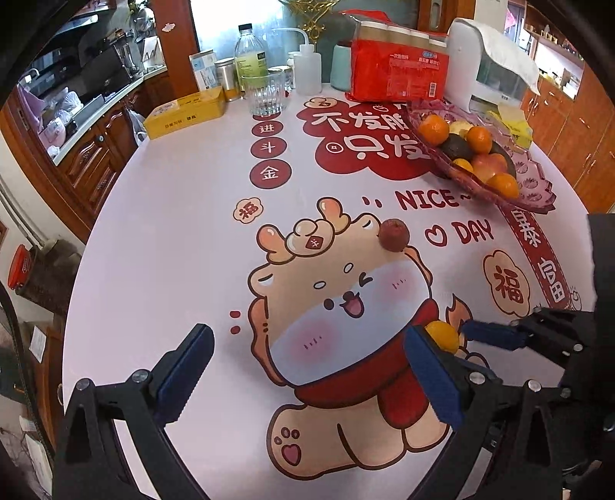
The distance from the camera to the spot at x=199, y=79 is 41.2 centimeters.
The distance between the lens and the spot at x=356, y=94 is 40.5 centimeters.
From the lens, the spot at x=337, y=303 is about 20.2 centimeters away.
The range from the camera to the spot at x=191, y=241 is 24.3 centimeters.
